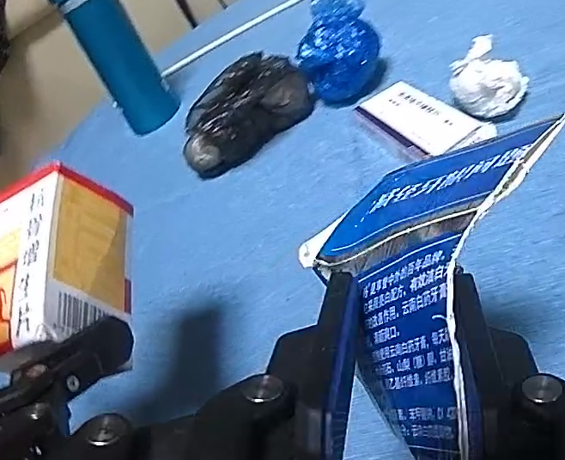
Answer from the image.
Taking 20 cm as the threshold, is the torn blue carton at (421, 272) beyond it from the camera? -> No.
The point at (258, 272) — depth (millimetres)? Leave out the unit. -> 332
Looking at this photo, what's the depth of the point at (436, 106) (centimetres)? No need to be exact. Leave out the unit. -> 34
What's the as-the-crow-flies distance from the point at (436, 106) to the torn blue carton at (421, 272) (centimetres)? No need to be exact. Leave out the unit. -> 26
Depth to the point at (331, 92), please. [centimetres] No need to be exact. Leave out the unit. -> 42
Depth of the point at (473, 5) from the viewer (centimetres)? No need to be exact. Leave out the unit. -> 46
